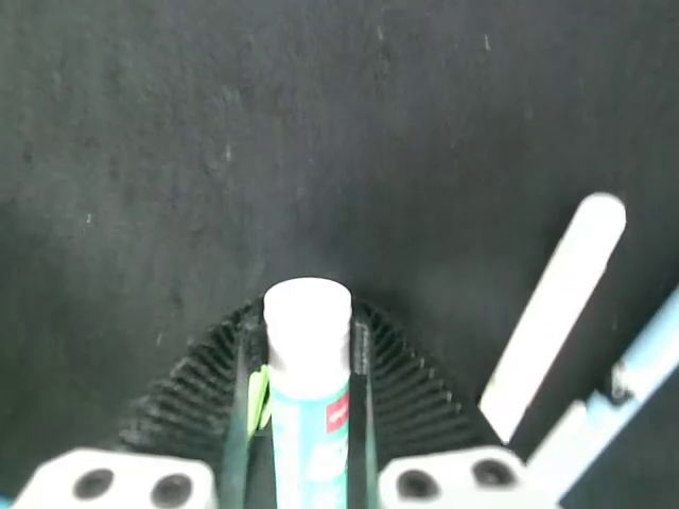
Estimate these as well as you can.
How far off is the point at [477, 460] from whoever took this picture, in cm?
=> 7.9 centimeters.
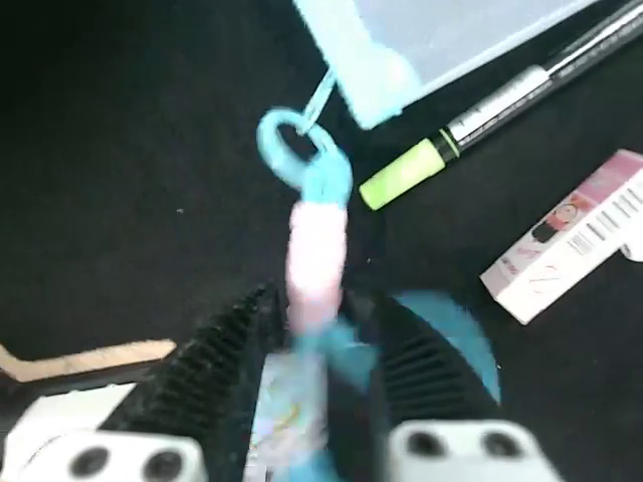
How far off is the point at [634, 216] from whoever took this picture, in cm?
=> 13.8 centimeters.
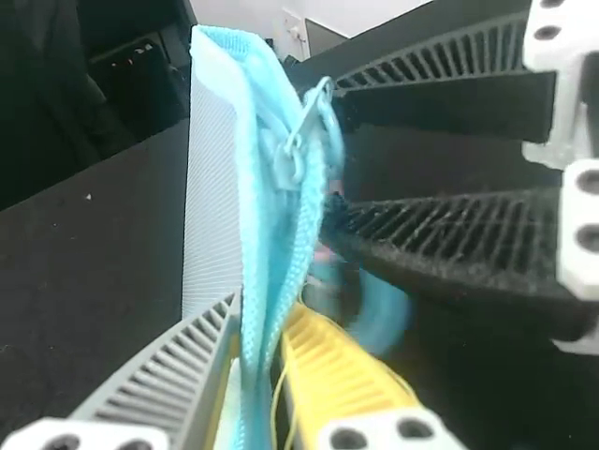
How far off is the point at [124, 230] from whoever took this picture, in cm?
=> 38.8 centimeters.
